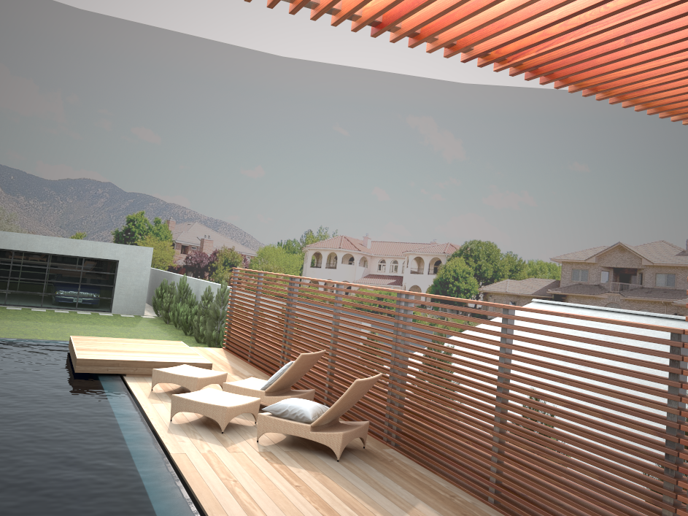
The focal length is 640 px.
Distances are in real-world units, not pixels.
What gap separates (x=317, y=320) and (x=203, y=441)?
311 centimetres

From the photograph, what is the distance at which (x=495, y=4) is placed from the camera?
2.67 metres

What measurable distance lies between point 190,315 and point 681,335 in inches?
716

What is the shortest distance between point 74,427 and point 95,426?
0.22 m

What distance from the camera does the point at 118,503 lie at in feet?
16.5

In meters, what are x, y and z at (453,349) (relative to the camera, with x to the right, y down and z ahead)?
(1.11, 0.92, 6.63)

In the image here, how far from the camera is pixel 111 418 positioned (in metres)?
7.41

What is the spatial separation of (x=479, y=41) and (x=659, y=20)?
81 centimetres

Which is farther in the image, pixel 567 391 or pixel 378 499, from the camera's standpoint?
pixel 378 499

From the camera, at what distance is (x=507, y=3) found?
275 cm

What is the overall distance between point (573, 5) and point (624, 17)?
237 mm

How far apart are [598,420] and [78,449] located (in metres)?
8.05

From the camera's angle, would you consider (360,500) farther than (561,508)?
Yes

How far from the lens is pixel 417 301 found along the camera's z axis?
7176 millimetres

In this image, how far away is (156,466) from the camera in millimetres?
5948

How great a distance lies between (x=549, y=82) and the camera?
143 inches

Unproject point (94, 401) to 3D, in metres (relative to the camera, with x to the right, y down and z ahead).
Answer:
(-3.07, 1.75, 8.15)

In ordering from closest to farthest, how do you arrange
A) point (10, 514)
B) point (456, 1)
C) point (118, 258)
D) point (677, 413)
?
point (456, 1)
point (677, 413)
point (10, 514)
point (118, 258)

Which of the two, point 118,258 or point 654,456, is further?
point 118,258

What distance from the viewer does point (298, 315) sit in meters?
10.3

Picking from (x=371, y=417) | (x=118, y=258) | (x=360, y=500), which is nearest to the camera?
(x=360, y=500)

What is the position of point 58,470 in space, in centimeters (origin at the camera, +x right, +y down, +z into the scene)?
(-239, 177, 559)

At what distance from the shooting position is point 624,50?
10.2 ft
